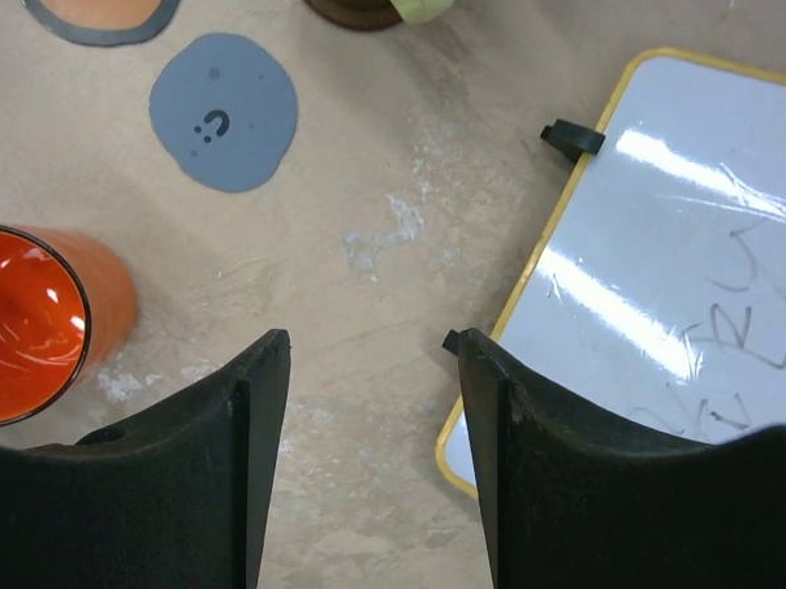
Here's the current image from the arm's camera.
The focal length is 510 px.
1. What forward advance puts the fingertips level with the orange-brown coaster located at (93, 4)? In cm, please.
Still 21.9cm.
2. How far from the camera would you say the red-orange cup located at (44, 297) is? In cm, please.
The camera is 28.8cm from the red-orange cup located at (44, 297).
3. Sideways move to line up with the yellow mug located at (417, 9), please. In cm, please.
Estimate: 1.9cm to the right.
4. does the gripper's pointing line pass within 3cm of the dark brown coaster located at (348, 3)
Yes.
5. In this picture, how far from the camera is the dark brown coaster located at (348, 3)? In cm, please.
About 30.2cm.
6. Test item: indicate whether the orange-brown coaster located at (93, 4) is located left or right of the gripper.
Left, no doubt.
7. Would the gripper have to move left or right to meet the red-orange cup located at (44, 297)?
I'd say left.
